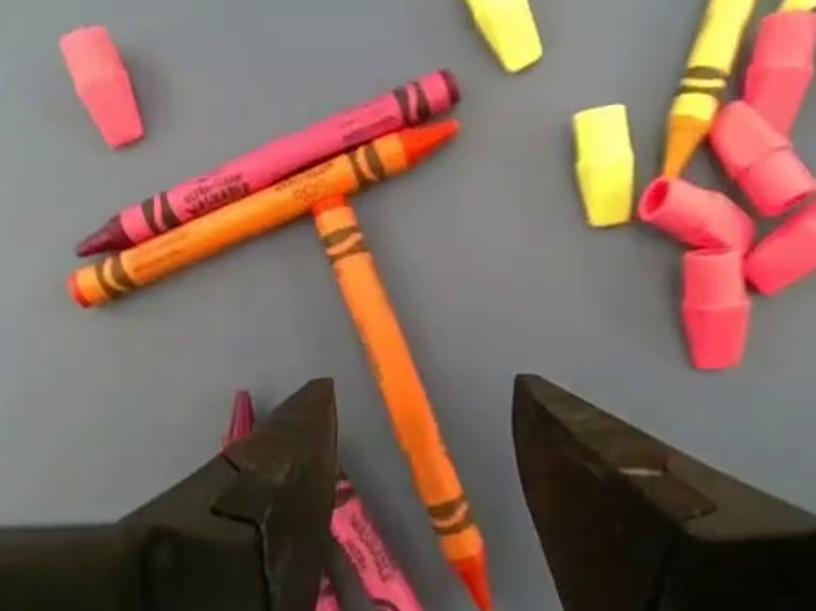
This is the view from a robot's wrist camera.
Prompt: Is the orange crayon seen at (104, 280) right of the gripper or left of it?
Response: left

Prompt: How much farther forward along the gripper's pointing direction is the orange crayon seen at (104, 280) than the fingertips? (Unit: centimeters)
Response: 2.8

